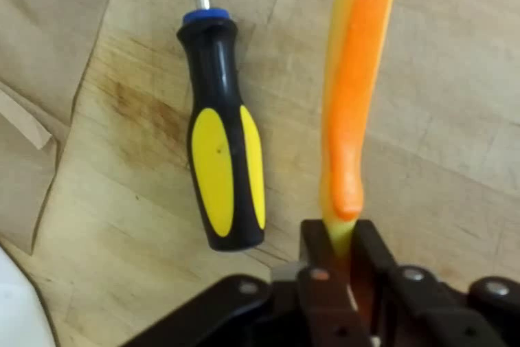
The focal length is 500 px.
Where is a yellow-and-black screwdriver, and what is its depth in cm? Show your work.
Position in the image: (228, 159)
Edges: (189, 122), (250, 114)
Apparent size = √((250 - 189)² + (122 - 114)²) = 62 px
Actual size ≈ 2.5 cm
Distance = focal length · actual size / apparent size = 500 · 2.5 / 62 = 20.2 cm
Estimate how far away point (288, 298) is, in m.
0.126
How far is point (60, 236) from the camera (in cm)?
27.5
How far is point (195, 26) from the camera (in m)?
0.191
